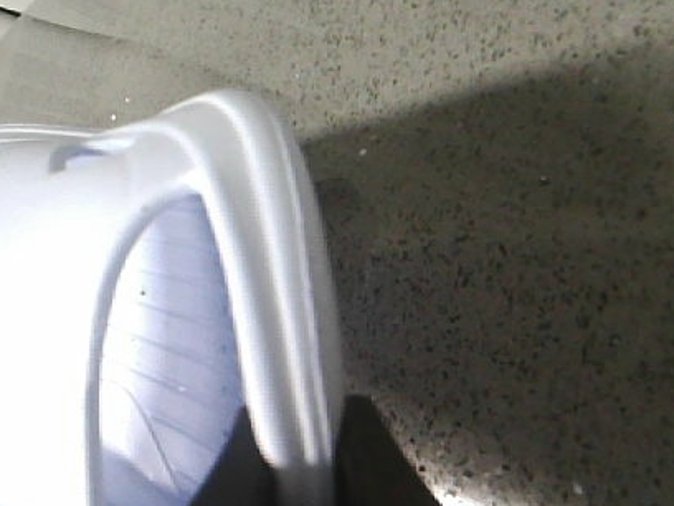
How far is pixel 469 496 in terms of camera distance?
214 millimetres

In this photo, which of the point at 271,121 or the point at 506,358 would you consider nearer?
the point at 271,121

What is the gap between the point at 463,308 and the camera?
0.23 meters

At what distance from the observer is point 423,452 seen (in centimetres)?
23.1

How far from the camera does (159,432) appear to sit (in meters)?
0.18

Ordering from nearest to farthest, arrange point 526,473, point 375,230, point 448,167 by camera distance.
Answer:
1. point 526,473
2. point 448,167
3. point 375,230

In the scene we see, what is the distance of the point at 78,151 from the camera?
168mm

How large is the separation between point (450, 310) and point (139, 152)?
123mm

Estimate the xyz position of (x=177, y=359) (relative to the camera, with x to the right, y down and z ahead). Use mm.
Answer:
(-34, 23, 174)

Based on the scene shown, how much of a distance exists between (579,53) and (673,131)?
0.04 metres

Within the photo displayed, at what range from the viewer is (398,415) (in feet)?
0.80

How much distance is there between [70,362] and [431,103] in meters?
0.15

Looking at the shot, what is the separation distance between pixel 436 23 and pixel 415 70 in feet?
0.05

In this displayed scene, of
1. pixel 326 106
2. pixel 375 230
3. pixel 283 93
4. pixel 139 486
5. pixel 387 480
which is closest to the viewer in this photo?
pixel 387 480

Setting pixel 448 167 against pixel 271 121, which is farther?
pixel 448 167

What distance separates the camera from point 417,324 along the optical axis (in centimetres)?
24.4

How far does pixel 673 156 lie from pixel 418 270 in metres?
0.09

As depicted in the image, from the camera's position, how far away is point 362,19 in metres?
0.30

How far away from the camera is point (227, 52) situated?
40.4 cm

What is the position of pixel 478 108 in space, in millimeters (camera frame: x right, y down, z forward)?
(42, -43, 240)

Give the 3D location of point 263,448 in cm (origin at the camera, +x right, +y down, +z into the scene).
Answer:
(-0.9, 2.3, 9.7)

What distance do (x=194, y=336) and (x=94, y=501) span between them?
3.9 cm

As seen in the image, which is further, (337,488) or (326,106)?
(326,106)
